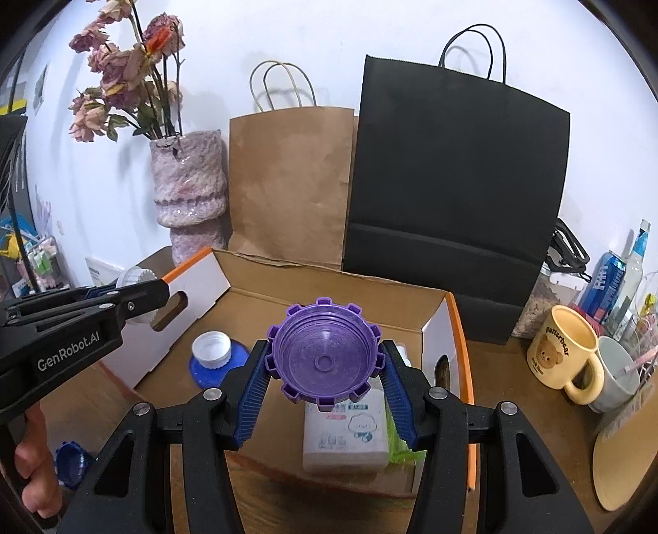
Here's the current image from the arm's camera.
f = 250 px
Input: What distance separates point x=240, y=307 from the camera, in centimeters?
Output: 32.9 cm.
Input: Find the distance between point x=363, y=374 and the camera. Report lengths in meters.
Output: 0.099 m.
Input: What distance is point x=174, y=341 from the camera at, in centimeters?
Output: 25.5 cm.
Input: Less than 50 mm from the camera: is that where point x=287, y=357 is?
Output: No.
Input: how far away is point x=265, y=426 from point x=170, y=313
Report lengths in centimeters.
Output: 17.1 cm.
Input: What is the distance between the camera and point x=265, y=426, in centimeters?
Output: 19.2 cm.
